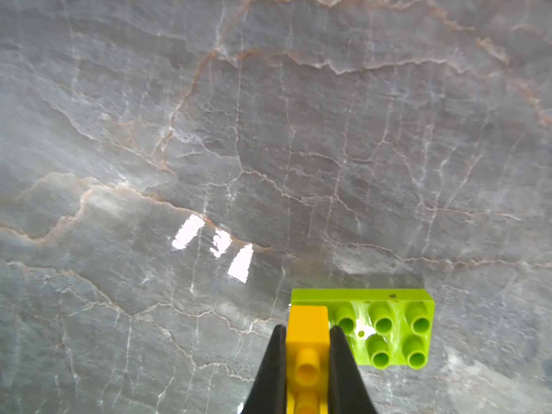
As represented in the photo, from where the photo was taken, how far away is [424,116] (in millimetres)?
87

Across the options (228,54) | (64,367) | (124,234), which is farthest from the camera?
(64,367)

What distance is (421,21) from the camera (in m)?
0.08

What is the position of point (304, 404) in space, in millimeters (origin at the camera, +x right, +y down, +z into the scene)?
(8, 51, 65)

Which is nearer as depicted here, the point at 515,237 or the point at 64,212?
the point at 515,237

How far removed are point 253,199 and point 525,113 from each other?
113 millimetres

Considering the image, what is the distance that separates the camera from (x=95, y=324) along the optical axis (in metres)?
0.12

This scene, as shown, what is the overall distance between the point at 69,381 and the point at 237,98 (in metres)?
0.16

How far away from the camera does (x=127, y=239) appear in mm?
113

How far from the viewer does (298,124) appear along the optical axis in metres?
0.09

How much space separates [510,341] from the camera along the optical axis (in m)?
0.10

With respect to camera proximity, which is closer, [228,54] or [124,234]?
[228,54]

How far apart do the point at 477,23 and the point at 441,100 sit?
0.03 meters

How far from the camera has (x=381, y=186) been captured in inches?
3.72

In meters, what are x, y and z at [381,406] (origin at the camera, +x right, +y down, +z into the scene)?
(0.056, 0.098, 0.119)

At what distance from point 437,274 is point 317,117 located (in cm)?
8.4

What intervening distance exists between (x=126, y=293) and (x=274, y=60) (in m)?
0.12

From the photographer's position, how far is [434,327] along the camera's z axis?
0.348 feet

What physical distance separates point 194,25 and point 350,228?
9.4 centimetres

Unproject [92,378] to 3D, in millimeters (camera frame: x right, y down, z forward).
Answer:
(-92, 82, 133)

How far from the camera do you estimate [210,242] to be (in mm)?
109

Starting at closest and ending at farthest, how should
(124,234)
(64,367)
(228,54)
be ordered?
(228,54), (124,234), (64,367)

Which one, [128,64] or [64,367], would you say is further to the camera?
[64,367]
